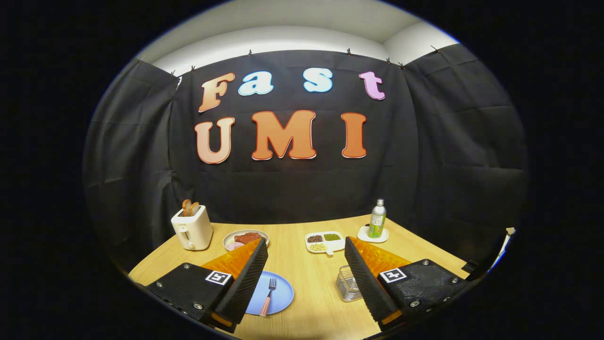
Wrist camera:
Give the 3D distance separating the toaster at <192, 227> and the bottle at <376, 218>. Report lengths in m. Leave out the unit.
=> 0.694
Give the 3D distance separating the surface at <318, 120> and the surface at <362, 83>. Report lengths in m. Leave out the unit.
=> 0.466
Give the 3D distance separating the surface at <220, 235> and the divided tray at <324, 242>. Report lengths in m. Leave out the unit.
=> 0.488
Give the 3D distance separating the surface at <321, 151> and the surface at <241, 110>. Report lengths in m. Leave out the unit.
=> 0.548
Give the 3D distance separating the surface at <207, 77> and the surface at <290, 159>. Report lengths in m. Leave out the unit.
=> 0.952
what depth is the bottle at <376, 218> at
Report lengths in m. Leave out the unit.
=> 0.524
